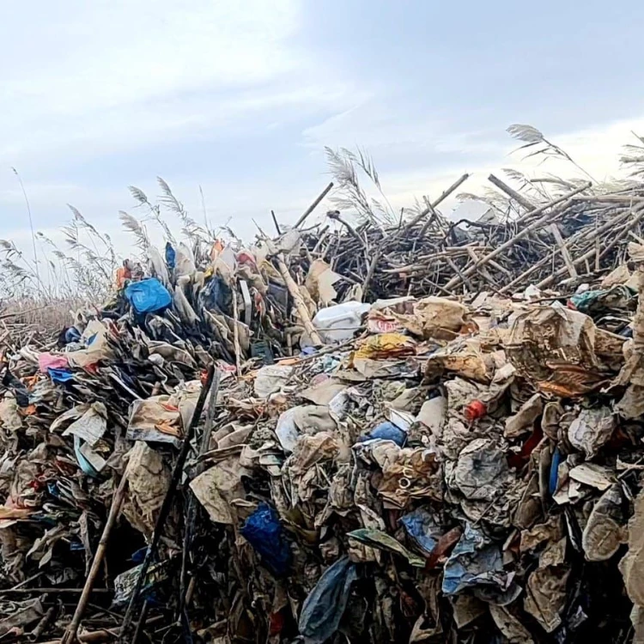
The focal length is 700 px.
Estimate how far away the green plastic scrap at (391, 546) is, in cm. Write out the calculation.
Edge pixels: (349, 532), (425, 565)
Actual span ≈ 23.8 cm
Apparent span = √((425 - 349)² + (565 - 532)²) = 83 px
Distance from the camera = focal length · actual span / apparent span = 700 · 23.8 / 83 = 200.7 cm
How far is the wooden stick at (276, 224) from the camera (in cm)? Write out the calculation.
Edge pixels: (271, 210), (280, 235)
Actual span ≈ 22.0 cm
Apparent span = √((280 - 271)² + (235 - 210)²) = 27 px
Distance from the camera = focal length · actual span / apparent span = 700 · 22.0 / 27 = 570.4 cm
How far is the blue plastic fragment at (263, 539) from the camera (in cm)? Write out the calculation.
Edge pixels: (247, 516), (290, 571)
Actual span ≈ 23.6 cm
Apparent span = √((290 - 247)² + (571 - 516)²) = 70 px
Distance from the camera = focal length · actual span / apparent span = 700 · 23.6 / 70 = 236.0 cm
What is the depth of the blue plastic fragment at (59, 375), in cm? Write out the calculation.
Edge pixels: (48, 374), (73, 375)
Actual span ≈ 13.3 cm
Apparent span = √((73 - 48)² + (375 - 374)²) = 25 px
Distance from the camera = focal length · actual span / apparent span = 700 · 13.3 / 25 = 372.4 cm
